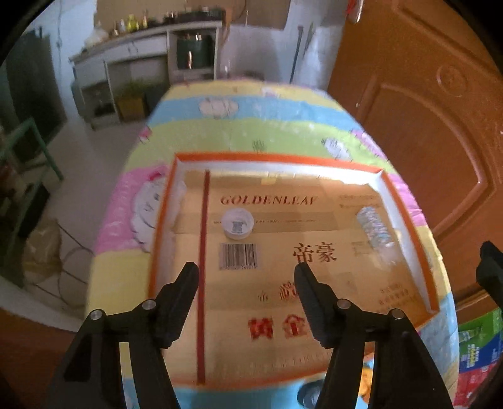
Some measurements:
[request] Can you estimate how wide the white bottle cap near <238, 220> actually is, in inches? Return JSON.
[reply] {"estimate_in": 1.2}
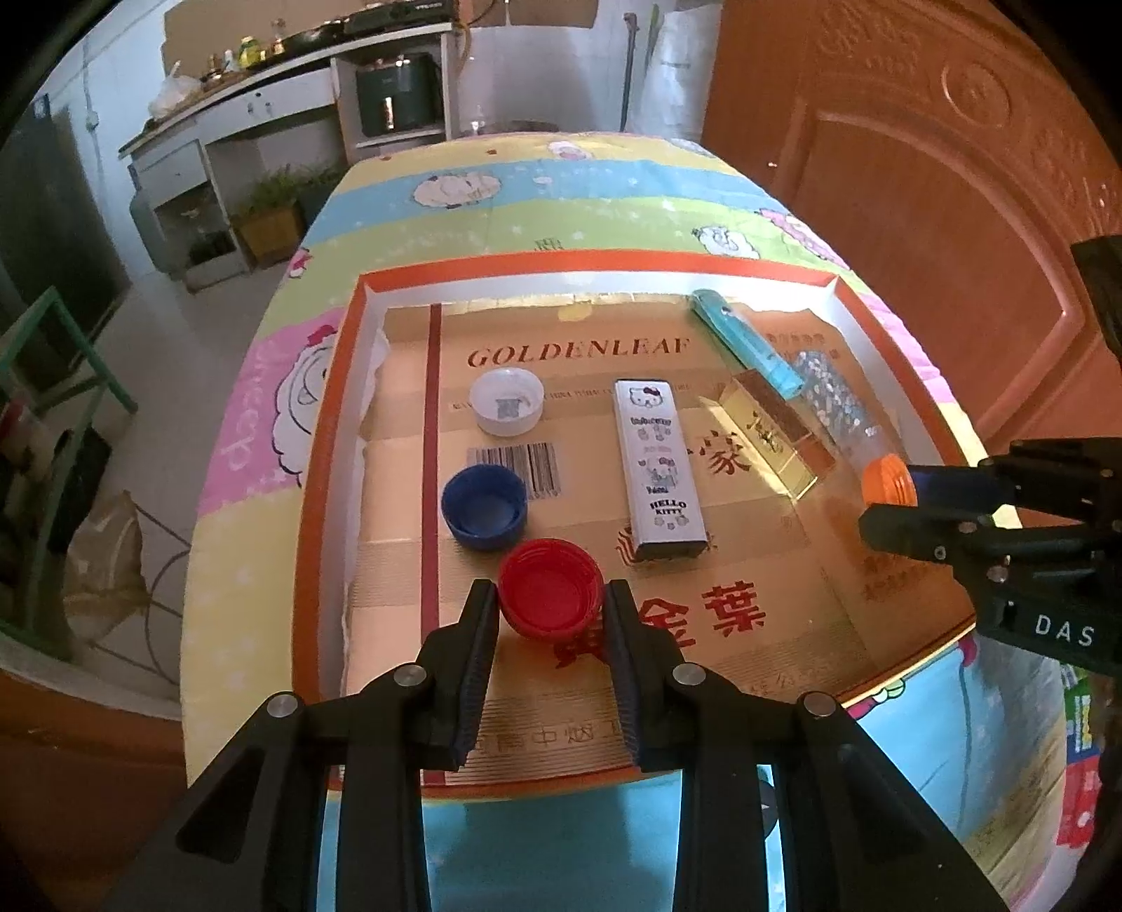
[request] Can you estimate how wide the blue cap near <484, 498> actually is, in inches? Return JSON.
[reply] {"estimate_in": 1.2}
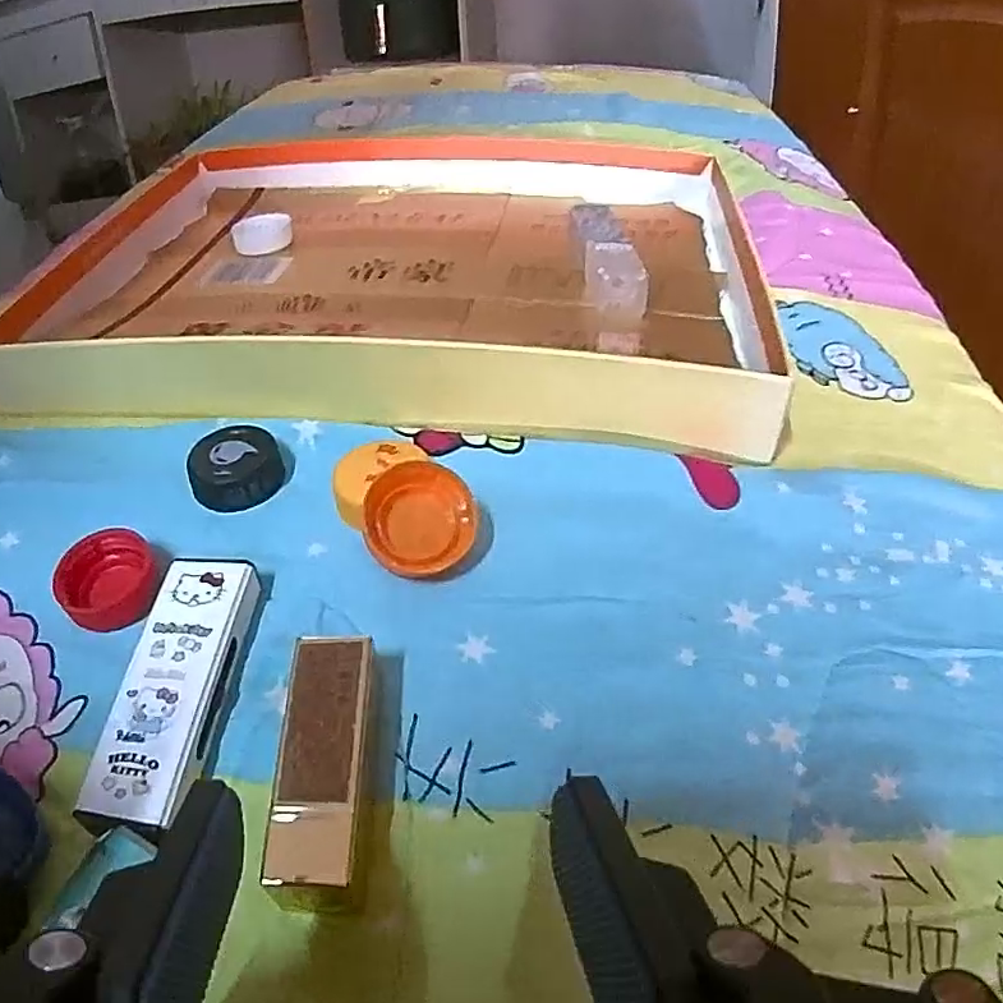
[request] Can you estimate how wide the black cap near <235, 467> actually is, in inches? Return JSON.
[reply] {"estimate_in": 1.2}
